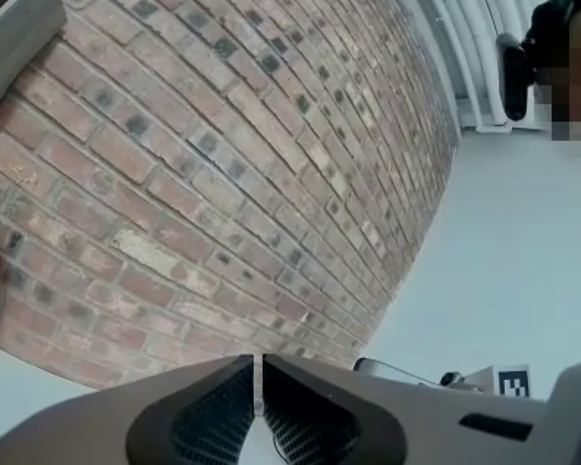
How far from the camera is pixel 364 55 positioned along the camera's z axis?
605 millimetres

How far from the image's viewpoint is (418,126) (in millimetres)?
882

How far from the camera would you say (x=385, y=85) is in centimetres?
69.1

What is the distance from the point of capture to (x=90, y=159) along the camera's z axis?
0.27 meters

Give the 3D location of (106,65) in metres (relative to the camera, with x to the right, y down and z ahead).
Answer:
(-0.293, -0.291, 0.248)

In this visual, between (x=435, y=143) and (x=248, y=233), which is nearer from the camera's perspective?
(x=248, y=233)

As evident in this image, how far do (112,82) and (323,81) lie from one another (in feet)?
1.57

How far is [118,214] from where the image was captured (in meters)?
0.31

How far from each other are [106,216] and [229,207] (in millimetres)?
232

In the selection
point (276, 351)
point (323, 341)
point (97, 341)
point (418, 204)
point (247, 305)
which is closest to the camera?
point (97, 341)

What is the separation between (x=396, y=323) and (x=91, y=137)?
123.5 centimetres

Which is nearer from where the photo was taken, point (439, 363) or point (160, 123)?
point (160, 123)

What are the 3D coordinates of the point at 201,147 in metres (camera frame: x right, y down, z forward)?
(-0.162, -0.162, 0.382)

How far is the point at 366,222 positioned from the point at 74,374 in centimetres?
89.9

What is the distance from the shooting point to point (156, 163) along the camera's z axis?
1.109 ft

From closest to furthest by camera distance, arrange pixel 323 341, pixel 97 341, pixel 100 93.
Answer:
pixel 100 93 → pixel 97 341 → pixel 323 341

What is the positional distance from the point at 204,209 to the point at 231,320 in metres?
0.28

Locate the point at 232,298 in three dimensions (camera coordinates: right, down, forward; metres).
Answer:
(-0.132, 0.153, 0.484)

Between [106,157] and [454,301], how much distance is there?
1.30m

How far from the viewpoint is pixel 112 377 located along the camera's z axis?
1.082 feet

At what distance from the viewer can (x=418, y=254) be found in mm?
1098

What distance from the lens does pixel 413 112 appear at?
83.5 cm
